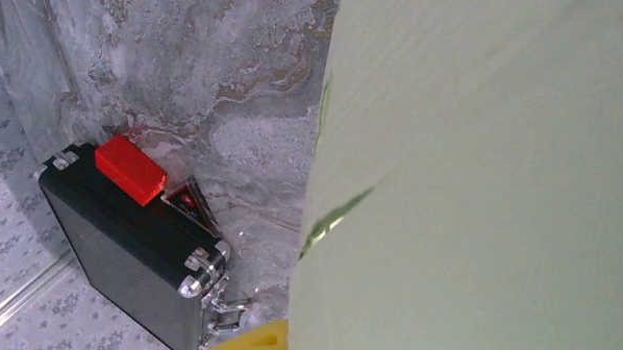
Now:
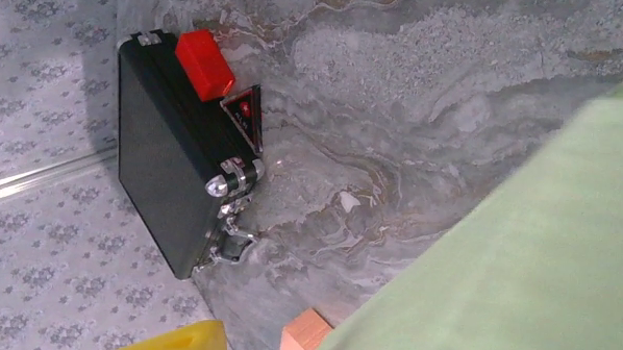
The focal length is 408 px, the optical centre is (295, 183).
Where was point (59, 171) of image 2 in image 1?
[29, 292]
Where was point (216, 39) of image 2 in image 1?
[132, 140]
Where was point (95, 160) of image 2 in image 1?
[61, 266]
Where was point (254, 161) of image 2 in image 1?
[217, 245]
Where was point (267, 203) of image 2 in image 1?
[245, 274]
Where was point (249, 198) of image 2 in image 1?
[226, 277]
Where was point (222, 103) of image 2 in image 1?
[163, 198]
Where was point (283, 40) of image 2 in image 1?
[199, 133]
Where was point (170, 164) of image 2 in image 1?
[135, 274]
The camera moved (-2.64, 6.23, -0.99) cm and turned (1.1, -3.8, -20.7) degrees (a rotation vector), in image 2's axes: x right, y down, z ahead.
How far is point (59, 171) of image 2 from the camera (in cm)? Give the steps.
Match in image 1: (29, 292)
Lens distortion: small
Corrected for the turn = (29, 292) rotated by (-1.1, 3.8, 20.7) degrees = (43, 203)
Shift in y = 203 − 171 = 32 px
Pixels from centre = 203 − 183 = 20 px
Depth = (focal length × move down − pixels from centre × move ahead) / shift = (408 × 6.23 − 20 × (-0.99)) / 32 = (2541.84 − (-19.8)) / 32 = 2561.64 / 32 = 80.1 cm
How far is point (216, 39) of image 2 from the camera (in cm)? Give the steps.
Match in image 1: (132, 140)
Lens distortion: small
Corrected for the turn = (132, 140) rotated by (-1.1, 3.8, 20.7) degrees = (186, 100)
Shift in y = 100 − 39 = 61 px
Pixels from centre = 100 − 183 = -83 px
Depth = (focal length × move down − pixels from centre × move ahead) / shift = (408 × 6.23 − (-83) × (-0.99)) / 61 = (2541.84 − 82.17) / 61 = 2459.67 / 61 = 40.3 cm
